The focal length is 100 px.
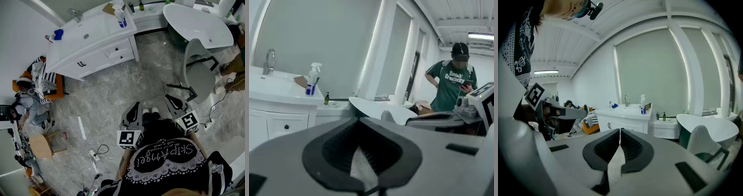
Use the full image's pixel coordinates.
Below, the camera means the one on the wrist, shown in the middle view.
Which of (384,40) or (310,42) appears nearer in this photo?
(310,42)

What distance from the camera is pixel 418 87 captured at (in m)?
2.805

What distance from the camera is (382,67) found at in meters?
1.571

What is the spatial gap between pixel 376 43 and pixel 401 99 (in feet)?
4.714

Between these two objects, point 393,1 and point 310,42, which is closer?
point 310,42

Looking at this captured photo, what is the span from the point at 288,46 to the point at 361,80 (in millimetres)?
1195

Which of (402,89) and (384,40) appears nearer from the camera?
(384,40)

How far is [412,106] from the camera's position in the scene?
2.687 meters

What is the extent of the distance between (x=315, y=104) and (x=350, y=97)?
0.632 m

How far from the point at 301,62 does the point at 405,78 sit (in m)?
2.071

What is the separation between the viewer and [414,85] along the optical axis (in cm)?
285.1

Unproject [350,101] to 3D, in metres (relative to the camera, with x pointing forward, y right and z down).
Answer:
(1.102, -0.228, 0.037)

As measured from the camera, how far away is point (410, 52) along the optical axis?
2.065m

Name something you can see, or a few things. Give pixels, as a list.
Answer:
- sink cabinet (249,115)

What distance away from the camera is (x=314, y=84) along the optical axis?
61.2cm

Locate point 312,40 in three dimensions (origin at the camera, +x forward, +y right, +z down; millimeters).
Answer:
(908, -712, -668)

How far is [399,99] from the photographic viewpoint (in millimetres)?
2344

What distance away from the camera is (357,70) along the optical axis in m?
1.522
